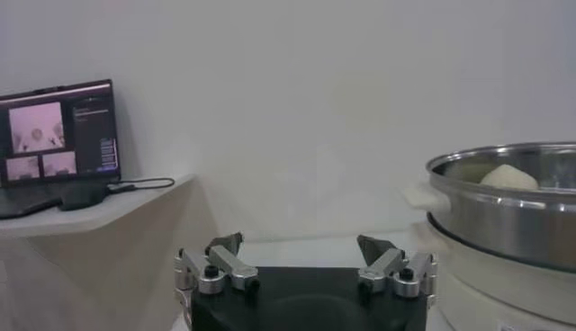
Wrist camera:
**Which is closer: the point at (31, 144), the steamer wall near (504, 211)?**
steamer wall near (504, 211)

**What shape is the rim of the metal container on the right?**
The rim is round, appearing as an oval from this angle.

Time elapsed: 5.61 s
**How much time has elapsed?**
The elapsed time is 5.61 s.

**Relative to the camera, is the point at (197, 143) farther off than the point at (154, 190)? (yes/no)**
yes

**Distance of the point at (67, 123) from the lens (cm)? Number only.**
75.6

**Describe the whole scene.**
A black gripper with two grey, black-tipped fingers reaches in from the bottom of the view, facing a plain pale wall. On the left, an open laptop sits on a white shelf with pictures on its screen. On the right, a shiny metal container with a pale rounded item inside sits on a white base.

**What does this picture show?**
It shows a robot gripper in front of a pale wall, with a laptop on a shelf to the left and a metal container on a white base to the right.

